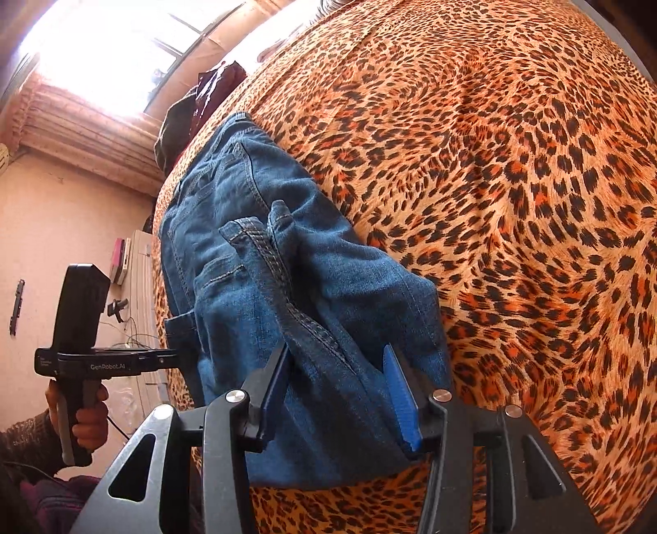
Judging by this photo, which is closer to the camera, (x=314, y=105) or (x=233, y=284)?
(x=233, y=284)

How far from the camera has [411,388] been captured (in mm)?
80

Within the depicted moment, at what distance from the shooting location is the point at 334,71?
0.785 ft

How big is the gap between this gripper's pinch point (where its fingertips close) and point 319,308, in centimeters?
2.4

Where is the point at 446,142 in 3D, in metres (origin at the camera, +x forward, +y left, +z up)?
(0.151, -0.084, 0.102)

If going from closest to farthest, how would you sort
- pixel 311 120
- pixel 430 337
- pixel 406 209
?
pixel 430 337 → pixel 406 209 → pixel 311 120

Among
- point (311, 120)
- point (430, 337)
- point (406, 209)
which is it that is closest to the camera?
point (430, 337)

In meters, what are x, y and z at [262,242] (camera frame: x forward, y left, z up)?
(0.137, 0.040, 0.021)

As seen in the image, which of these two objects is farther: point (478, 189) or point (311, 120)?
point (311, 120)

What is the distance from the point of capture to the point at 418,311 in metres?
0.12

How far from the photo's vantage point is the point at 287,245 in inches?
5.58

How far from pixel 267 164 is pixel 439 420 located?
236 mm

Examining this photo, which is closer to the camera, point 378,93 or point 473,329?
point 473,329

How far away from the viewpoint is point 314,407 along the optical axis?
0.12 metres

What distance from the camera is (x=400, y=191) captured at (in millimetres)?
165

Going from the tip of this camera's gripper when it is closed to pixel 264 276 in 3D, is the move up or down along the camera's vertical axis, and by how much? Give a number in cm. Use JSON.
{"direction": "up", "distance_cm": 3.9}

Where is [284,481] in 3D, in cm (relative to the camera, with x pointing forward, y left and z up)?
(12.4, 3.2, -13.3)

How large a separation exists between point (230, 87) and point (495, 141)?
0.95m

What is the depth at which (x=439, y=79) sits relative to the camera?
0.16 m

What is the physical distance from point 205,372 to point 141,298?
1.80 meters

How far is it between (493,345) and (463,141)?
0.450ft

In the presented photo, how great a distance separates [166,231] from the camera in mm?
286

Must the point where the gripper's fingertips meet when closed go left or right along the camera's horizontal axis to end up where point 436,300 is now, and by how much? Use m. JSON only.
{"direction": "right", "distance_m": 0.051}

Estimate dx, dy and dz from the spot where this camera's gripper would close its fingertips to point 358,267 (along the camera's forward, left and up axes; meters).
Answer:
(0.006, -0.013, 0.044)

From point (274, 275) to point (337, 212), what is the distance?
7.4 centimetres

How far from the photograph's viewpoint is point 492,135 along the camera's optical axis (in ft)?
0.43
